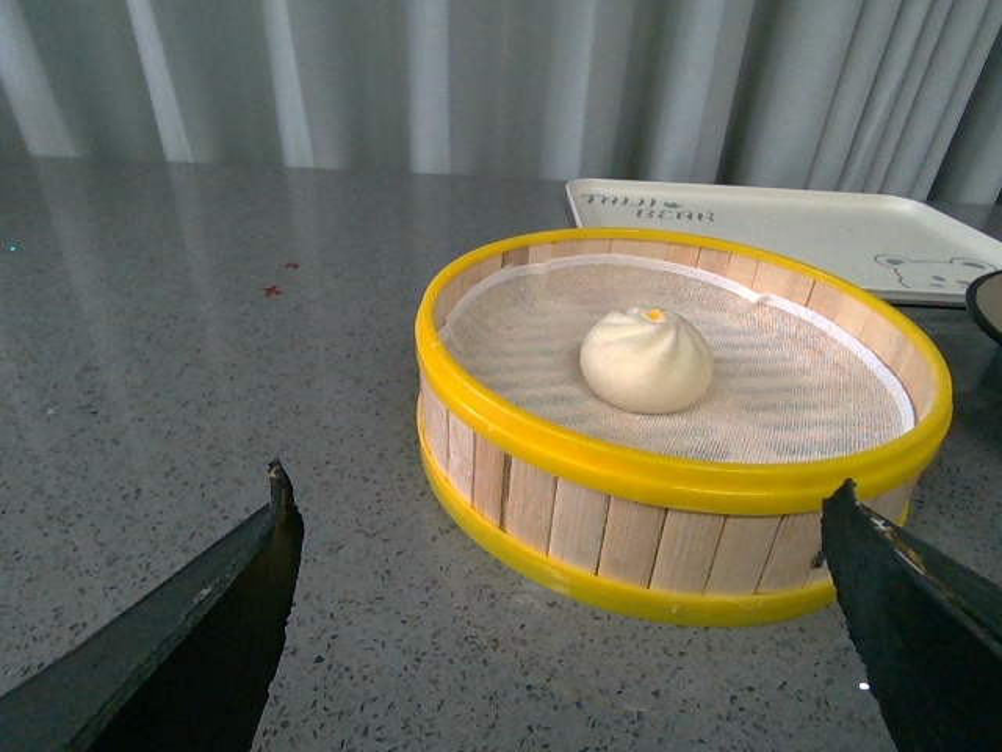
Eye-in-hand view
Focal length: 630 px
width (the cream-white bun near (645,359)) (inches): 2
